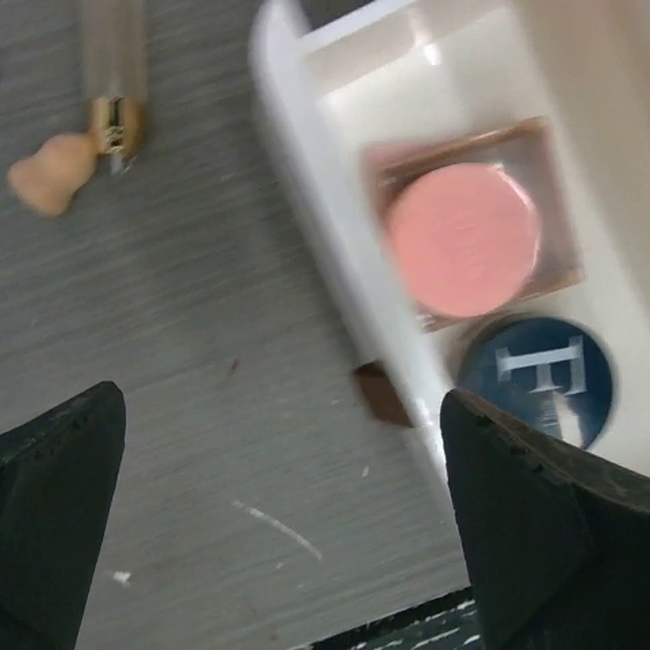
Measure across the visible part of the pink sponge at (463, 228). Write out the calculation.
True size ≈ 5.5 cm
Opposite edges: (440, 168), (495, 309)
Apparent size = sqrt((495 - 440)^2 + (309 - 168)^2) = 151 px
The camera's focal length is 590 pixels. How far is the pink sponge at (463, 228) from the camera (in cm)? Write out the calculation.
Depth = focal length * true size / apparent size = 590 * 5.5 / 151 = 21.5 cm
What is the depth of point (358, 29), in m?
0.174
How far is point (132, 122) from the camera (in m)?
0.356
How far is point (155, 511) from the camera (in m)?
0.414
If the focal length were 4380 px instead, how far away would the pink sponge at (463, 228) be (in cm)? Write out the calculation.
Depth = focal length * true size / apparent size = 4380 * 5.5 / 151 = 159.5 cm
